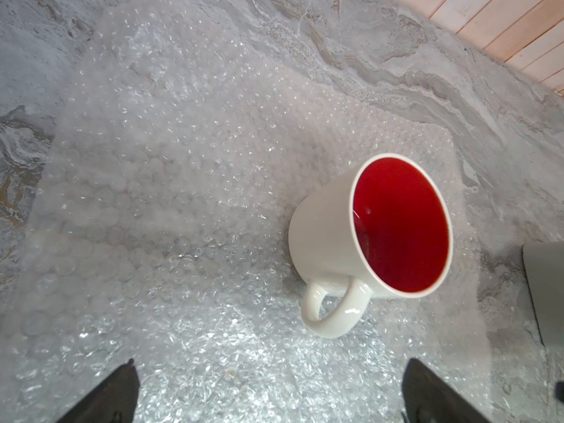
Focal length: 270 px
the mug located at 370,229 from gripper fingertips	174 millimeters.
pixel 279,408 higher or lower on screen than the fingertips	Lower.
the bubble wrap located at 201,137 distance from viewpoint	212 millimeters.
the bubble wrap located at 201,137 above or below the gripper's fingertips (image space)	Above.
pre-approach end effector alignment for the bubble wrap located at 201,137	53 millimeters left and 45 millimeters up.
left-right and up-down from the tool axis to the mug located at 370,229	89 millimeters right and 28 millimeters down.
